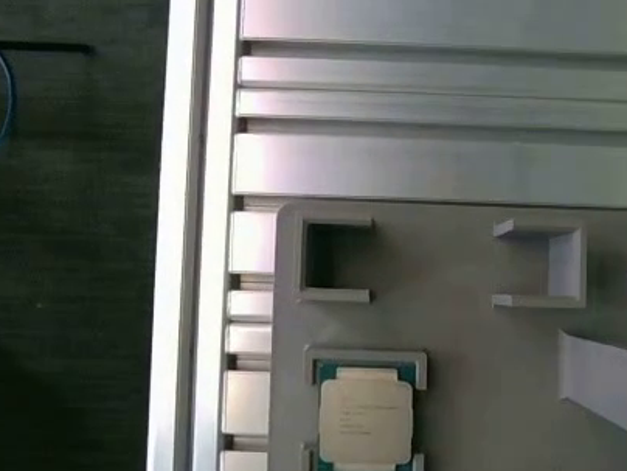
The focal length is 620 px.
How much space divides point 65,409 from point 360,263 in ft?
3.442

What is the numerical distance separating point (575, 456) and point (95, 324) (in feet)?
3.455

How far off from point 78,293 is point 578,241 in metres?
1.099

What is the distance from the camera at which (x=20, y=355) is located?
47.15 inches

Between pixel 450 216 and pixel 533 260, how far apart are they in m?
0.046

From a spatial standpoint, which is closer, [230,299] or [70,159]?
[230,299]

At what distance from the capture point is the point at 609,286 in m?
0.289

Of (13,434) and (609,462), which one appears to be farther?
(13,434)

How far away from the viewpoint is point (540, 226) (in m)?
0.257

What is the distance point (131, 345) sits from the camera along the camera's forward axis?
1.181 metres

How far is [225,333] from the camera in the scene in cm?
31.3

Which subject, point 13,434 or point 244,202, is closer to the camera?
point 244,202

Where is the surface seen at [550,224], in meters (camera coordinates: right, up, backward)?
(0.102, 0.005, -0.257)

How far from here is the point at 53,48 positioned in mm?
1211

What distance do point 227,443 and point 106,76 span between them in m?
1.061

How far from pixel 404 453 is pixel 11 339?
1108 mm

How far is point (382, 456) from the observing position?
27.9 centimetres

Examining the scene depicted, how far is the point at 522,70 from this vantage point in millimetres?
307

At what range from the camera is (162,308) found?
1.036 feet

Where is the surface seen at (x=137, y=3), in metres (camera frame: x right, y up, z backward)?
(-0.336, 0.444, -1.228)

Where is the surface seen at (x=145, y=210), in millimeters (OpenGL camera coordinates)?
(-315, 46, -1200)
